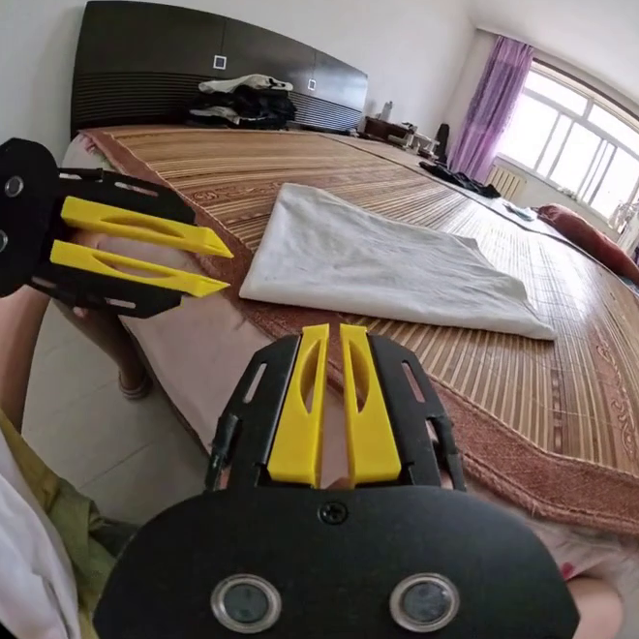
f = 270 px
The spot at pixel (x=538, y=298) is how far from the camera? approximately 45.2 centimetres
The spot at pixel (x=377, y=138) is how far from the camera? approximately 238.8 centimetres
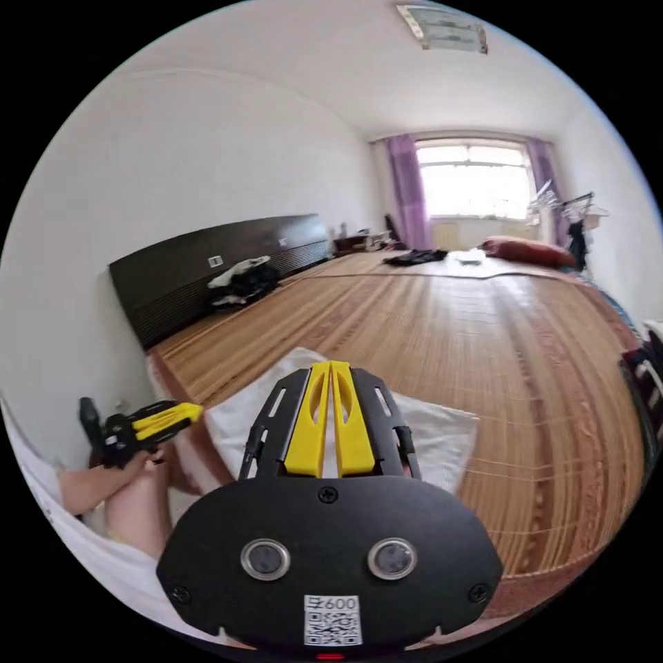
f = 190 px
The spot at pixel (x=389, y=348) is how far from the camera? approximately 52.9 centimetres
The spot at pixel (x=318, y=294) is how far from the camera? approximately 108.3 centimetres
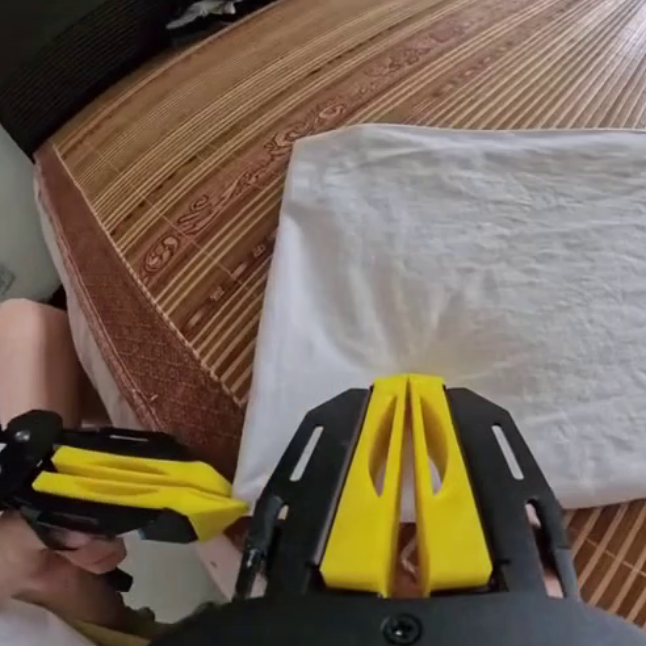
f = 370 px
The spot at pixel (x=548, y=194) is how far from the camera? approximately 25.2 centimetres
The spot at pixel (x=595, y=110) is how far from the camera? approximately 29.0 centimetres
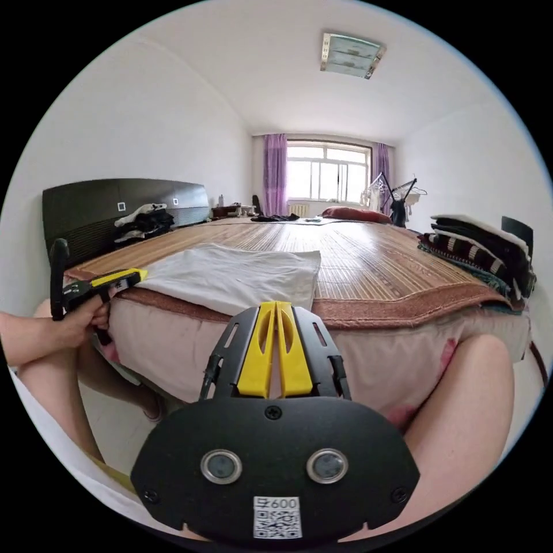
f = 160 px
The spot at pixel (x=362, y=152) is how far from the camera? approximately 366.0 centimetres
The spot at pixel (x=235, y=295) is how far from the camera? approximately 27.7 centimetres
